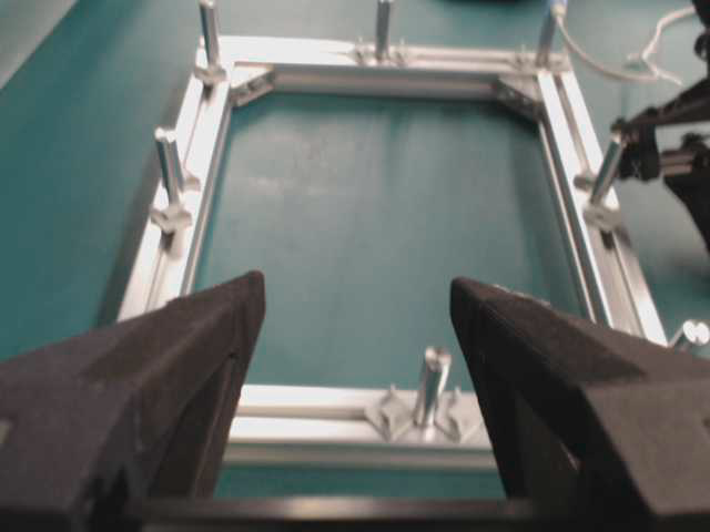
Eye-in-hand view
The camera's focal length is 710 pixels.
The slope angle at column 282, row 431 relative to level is 9°.
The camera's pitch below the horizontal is 48°.
